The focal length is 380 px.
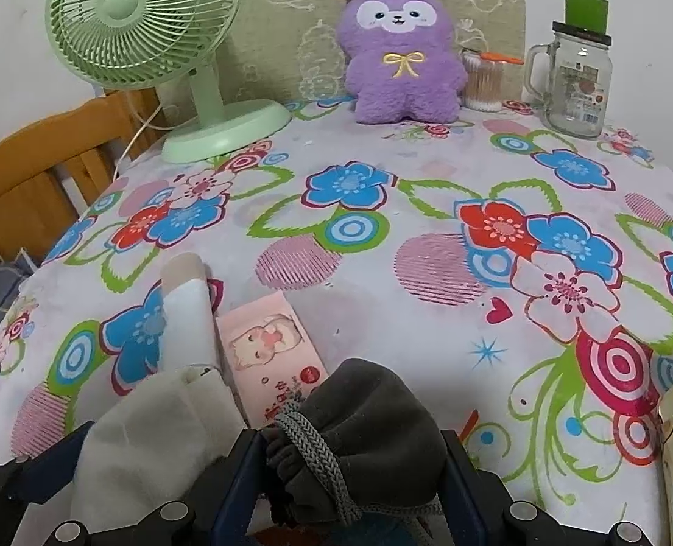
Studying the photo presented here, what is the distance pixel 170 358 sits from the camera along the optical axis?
0.550ft

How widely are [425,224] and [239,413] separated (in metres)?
0.169

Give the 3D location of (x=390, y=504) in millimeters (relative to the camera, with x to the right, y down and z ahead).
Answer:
(15, 66, 92)

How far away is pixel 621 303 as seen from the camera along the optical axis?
0.569 feet

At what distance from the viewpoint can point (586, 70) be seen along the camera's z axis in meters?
0.310

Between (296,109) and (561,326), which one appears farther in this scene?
(296,109)

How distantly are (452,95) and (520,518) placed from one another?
0.419 metres

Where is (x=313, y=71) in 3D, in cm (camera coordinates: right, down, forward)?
(-3.5, -30.1, 49.8)

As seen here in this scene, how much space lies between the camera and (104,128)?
0.519 m

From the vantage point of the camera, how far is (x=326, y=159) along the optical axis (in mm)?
343

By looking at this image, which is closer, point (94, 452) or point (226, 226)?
point (94, 452)

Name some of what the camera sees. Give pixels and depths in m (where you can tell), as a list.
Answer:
- purple plush toy (400, 55): 0.361 m
- dark grey drawstring pouch (363, 444): 0.100 m
- wooden headboard (16, 195)
- green lid (586, 11)
- cotton swab jar (485, 79): 0.401 m
- green desk fan (144, 18)

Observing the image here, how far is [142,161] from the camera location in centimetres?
46.2

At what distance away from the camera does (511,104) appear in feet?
1.493

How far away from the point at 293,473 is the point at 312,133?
0.378 metres

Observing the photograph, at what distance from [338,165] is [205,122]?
22.1cm

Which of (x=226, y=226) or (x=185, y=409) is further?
(x=226, y=226)

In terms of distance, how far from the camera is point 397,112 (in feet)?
1.284
